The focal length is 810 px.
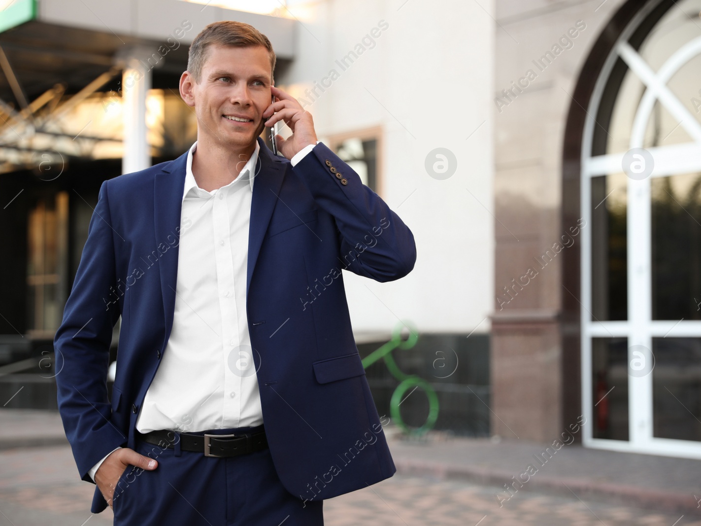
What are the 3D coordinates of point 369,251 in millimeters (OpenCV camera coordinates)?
(50, -32, 2180)

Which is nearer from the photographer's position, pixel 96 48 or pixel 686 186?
pixel 686 186

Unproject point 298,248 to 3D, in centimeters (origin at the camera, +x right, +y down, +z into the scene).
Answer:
(-14, -4, 221)

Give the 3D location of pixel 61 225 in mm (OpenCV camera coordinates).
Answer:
(-6657, -863, 18610)

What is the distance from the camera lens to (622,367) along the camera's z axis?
8402 millimetres

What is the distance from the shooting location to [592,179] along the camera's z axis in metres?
8.69

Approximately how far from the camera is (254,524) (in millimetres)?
2084

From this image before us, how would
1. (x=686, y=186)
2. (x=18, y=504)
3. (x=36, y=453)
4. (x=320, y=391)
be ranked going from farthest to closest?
1. (x=36, y=453)
2. (x=686, y=186)
3. (x=18, y=504)
4. (x=320, y=391)

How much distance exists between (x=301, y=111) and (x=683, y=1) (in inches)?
278

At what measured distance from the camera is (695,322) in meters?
7.85

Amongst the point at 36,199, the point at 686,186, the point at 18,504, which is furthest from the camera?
the point at 36,199

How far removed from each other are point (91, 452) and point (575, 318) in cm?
718

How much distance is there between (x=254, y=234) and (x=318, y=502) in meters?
0.73

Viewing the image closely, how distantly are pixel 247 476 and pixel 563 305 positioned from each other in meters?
6.95

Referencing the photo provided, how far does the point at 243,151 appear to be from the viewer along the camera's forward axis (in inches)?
92.4

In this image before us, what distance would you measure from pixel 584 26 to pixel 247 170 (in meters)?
7.00

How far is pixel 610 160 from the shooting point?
857 centimetres

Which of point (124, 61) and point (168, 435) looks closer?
point (168, 435)

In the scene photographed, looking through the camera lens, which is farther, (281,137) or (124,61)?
(124,61)

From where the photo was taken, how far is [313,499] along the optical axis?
81.9 inches

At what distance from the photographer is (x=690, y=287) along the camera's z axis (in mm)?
7915

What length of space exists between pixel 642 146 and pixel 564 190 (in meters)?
0.89

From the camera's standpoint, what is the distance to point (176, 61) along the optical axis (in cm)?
1163
